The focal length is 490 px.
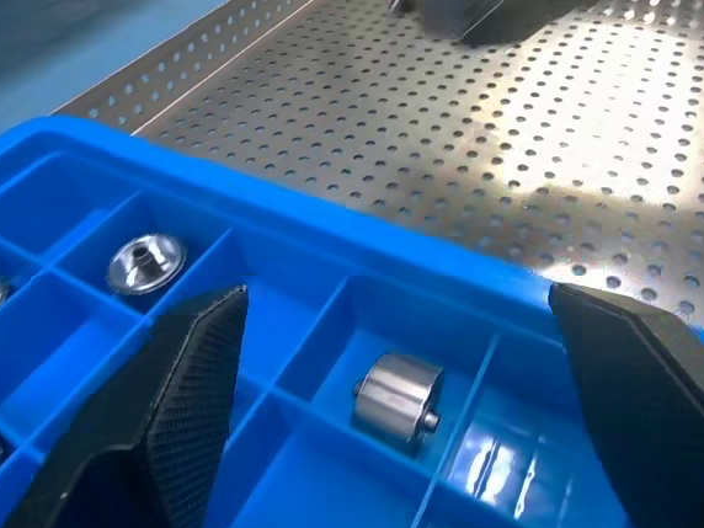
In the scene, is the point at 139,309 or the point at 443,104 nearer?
the point at 139,309

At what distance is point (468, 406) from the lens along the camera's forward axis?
14.5cm

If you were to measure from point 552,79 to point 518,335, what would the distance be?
0.251 m

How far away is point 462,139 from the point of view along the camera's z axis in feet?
0.970

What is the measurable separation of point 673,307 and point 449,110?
0.587ft

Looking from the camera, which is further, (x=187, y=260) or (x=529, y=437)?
(x=187, y=260)

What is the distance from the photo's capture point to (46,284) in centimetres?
19.3

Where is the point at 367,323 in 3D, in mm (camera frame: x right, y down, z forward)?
(6, 24, 193)

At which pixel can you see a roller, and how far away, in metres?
(395, 396), 0.149 metres

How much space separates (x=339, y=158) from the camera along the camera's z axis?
0.295m

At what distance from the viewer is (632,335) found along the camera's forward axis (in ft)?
0.250

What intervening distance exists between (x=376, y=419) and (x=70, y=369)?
13.2 centimetres

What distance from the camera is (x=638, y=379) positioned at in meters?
0.074

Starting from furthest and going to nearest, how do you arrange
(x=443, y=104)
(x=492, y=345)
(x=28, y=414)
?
(x=443, y=104), (x=28, y=414), (x=492, y=345)

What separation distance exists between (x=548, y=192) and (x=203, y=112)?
240 millimetres

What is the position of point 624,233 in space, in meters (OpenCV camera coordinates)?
(0.135, -0.015, 0.238)

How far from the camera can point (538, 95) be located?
32.3cm

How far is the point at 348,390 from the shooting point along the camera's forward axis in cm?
18.1
